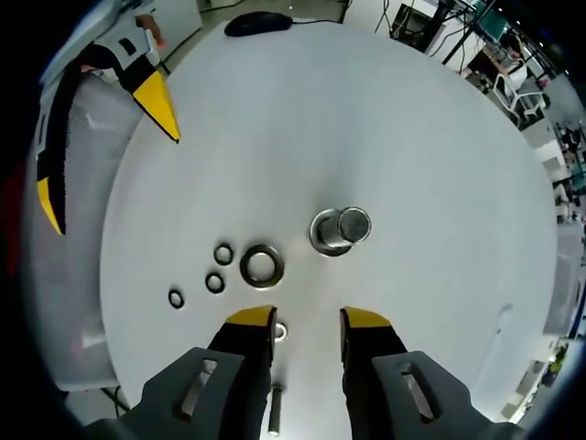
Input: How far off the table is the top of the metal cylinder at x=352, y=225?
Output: 6.6cm
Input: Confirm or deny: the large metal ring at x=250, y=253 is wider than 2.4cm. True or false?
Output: true
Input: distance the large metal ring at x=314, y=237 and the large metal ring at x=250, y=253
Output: 5.1cm
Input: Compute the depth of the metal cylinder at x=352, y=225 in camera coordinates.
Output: 8.6cm
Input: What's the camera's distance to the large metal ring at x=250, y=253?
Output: 14.6cm
